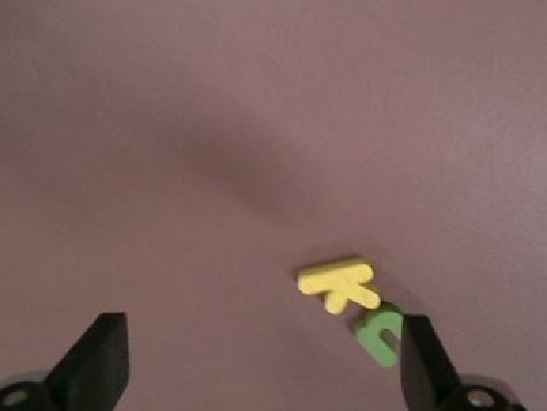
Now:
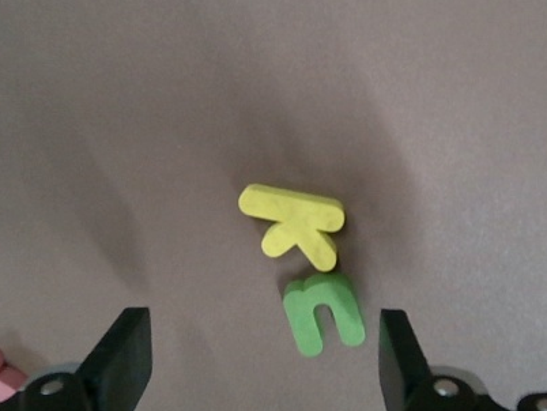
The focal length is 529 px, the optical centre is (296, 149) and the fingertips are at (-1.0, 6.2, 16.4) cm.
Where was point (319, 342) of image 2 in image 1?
[392, 354]
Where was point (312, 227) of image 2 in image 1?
[354, 283]
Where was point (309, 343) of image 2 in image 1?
[386, 358]
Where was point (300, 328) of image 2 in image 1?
[375, 351]
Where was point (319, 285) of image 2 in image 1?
[375, 317]
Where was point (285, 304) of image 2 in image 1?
[358, 339]
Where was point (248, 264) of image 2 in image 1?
[322, 324]
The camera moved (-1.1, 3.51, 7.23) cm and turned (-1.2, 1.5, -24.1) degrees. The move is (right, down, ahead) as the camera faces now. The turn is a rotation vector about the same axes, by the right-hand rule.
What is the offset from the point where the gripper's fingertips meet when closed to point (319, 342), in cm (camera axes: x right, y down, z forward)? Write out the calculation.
In image 1: (392, 354)
Lens distortion: small
Corrected for the turn = (392, 354) rotated by (1.2, -1.5, 24.1) degrees = (289, 359)
Parallax in x = 289 − 319 = -30 px
Pixels from centre = 289 − 296 = -7 px
Depth = (focal length × move right − pixels from centre × move ahead) ÷ parallax = (529 × (-1.1) − (-7) × 7.23) ÷ (-30) = (-581.9 − (-50.61)) ÷ (-30) = -531.29 ÷ (-30) = 17.7 cm
Right of the camera = (x − centre x) × depth ÷ focal length = (319 − 296) × 17.7 ÷ 529 = 0.8 cm
Down from the camera = (y − centre y) × depth ÷ focal length = (342 − 149) × 17.7 ÷ 529 = 6.5 cm
From the fingertips = (right, down, depth) − fingertips = (0.8, 6.5, 17.7) − (-1.0, 6.2, 16.4) = (1.8, 0.3, 1.3) cm
If I closed now, would that point be between the fingertips? maybe
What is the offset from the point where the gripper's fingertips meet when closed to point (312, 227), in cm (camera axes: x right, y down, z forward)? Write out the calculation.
In image 1: (354, 283)
Lens distortion: small
Corrected for the turn = (354, 283) rotated by (1.2, -1.5, 24.1) degrees = (283, 280)
Parallax in y = 280 − 227 = 53 px
Pixels from centre = 280 − 149 = 131 px
Depth = (focal length × move down − pixels from centre × move ahead) ÷ parallax = (529 × 3.51 − 131 × 7.23) ÷ 53 = (1856.79 − 947.13) ÷ 53 = 909.66 ÷ 53 = 17.2 cm
Right of the camera = (x − centre x) × depth ÷ focal length = (312 − 296) × 17.2 ÷ 529 = 0.5 cm
Down from the camera = (y − centre y) × depth ÷ focal length = (227 − 149) × 17.2 ÷ 529 = 2.5 cm
From the fingertips = (right, down, depth) − fingertips = (0.5, 2.5, 17.2) − (-1.0, 6.2, 16.4) = (1.5, -3.7, 0.8) cm
If I closed now, would that point be between the fingertips? no
